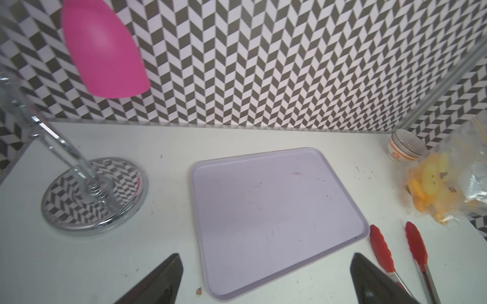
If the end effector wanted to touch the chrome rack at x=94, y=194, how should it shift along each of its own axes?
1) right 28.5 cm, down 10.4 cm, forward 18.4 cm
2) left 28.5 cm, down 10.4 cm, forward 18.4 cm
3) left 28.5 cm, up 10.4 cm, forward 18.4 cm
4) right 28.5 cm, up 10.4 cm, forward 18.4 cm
2

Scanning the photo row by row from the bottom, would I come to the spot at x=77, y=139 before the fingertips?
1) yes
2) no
2

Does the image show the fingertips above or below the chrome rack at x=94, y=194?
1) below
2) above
1

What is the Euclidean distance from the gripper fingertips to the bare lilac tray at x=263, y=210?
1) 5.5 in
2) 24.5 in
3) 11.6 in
3

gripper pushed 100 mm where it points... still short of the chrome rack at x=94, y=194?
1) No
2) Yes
2

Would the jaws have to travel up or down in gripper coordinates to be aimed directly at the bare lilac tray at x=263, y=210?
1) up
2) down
2

